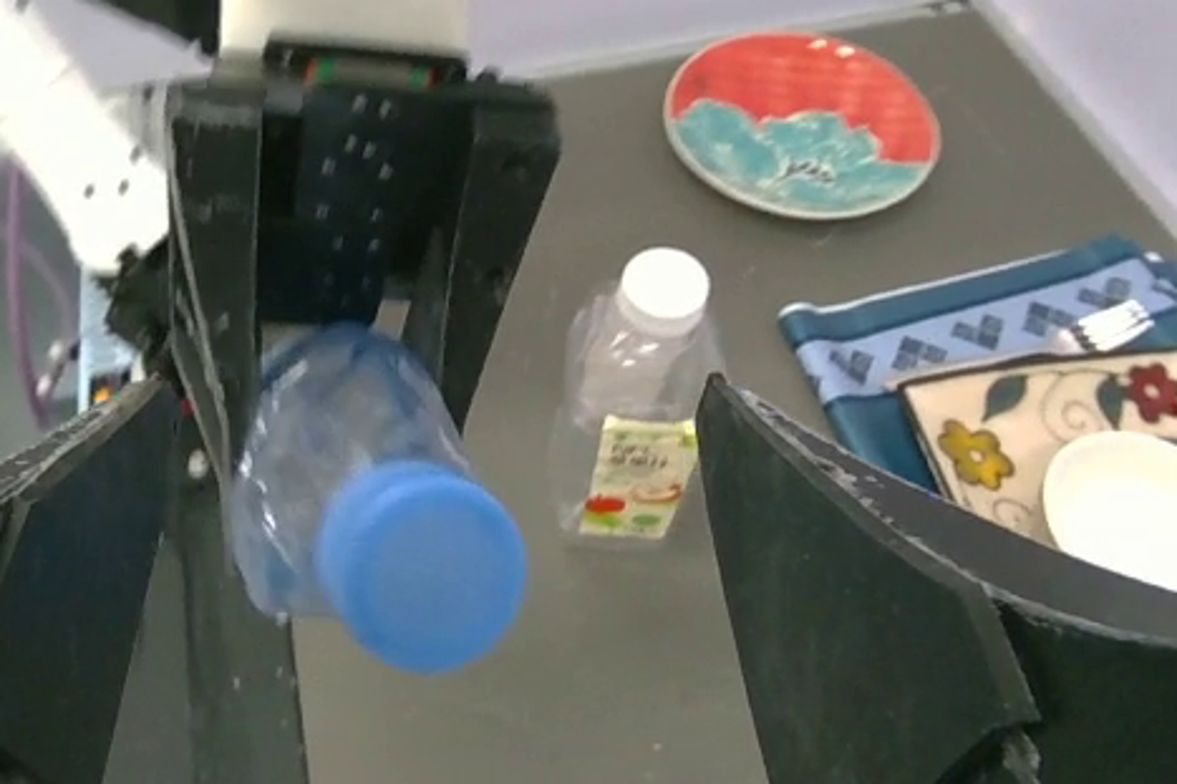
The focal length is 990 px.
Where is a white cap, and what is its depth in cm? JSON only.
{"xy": [666, 288], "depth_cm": 45.5}
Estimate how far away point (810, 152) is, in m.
0.809
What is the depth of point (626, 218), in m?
0.782
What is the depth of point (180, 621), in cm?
59.0
